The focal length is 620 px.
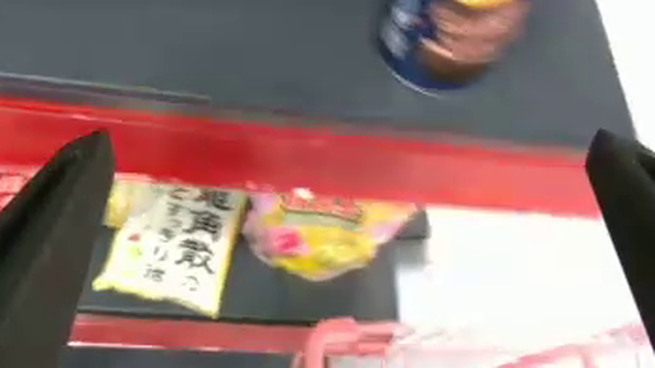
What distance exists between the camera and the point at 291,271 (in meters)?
0.695

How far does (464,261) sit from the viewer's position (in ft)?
4.259

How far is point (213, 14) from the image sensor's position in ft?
1.052

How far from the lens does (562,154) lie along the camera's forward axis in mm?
331

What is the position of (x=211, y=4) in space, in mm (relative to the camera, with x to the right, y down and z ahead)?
(-62, -94, 323)

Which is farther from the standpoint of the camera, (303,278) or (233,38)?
(303,278)

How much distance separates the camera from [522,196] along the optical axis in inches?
13.57

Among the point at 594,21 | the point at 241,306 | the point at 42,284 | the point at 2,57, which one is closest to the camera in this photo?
the point at 42,284

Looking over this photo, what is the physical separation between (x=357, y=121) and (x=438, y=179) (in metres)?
0.057

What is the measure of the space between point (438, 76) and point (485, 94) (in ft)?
0.115

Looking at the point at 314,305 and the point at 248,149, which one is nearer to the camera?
the point at 248,149

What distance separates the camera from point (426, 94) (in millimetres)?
325

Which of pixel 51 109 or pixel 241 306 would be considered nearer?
pixel 51 109

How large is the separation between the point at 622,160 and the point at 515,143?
8.58 inches

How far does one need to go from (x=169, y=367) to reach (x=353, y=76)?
796 millimetres

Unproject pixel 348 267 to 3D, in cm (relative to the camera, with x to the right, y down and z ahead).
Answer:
(2.2, 9.5, 69.5)

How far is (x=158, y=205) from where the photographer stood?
2.215 feet

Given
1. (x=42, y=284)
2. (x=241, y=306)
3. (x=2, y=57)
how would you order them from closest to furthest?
(x=42, y=284) → (x=2, y=57) → (x=241, y=306)

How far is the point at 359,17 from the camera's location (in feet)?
1.120

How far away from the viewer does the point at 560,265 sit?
4.255ft

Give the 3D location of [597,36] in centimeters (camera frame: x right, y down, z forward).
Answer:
(16.0, -8.7, 37.5)

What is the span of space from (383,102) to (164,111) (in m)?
0.109

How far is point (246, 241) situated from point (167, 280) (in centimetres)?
10.0
